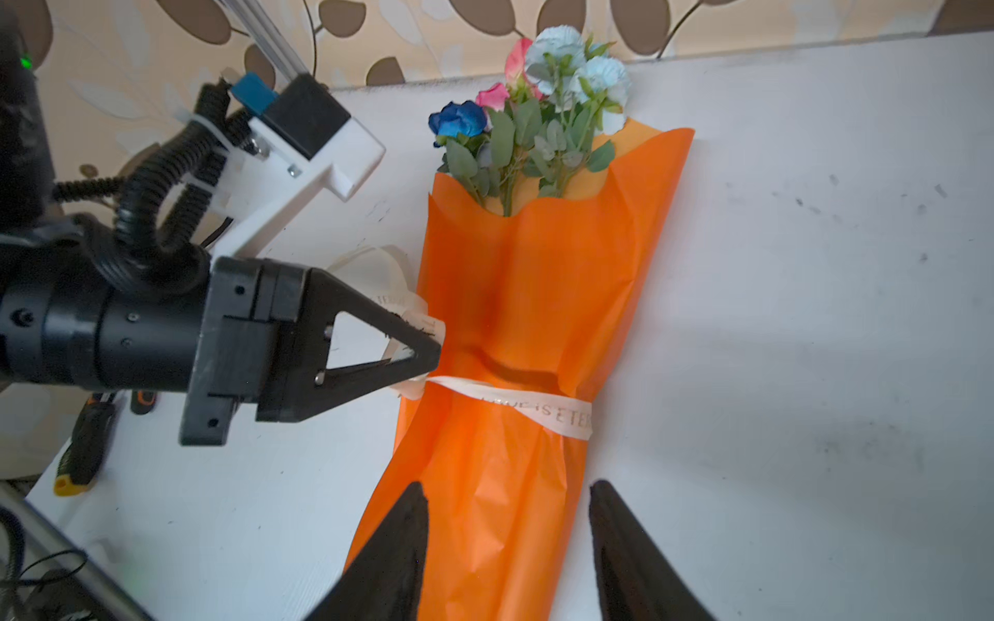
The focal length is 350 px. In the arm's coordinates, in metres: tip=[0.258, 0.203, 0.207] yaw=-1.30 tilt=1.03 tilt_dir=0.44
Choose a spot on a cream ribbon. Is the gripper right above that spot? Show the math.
Cream ribbon: pixel (538, 414)
Going straight down, the gripper lands at: (571, 512)
Gap right in the picture ≈ -0.014 m
Gap up in the picture ≈ 0.057 m
Picture right, in the arm's axes = (cos(yaw), sin(yaw)) = (cos(-1.30), sin(-1.30)) = (0.267, -0.964)
Picture up, in the arm's axes = (-sin(yaw), cos(yaw)) = (0.964, 0.267)
Move = gap right × picture right + gap up × picture up = -0.014 × (0.267, -0.964) + 0.057 × (0.964, 0.267) = (0.051, 0.029) m
Target = tip + move = (0.258, 0.203) + (0.051, 0.029) = (0.309, 0.232) m
Length of the move = √(0.051² + 0.029²) = 0.059 m
Lined up (within 0.02 m)? 0.059 ≥ 0.02, so no
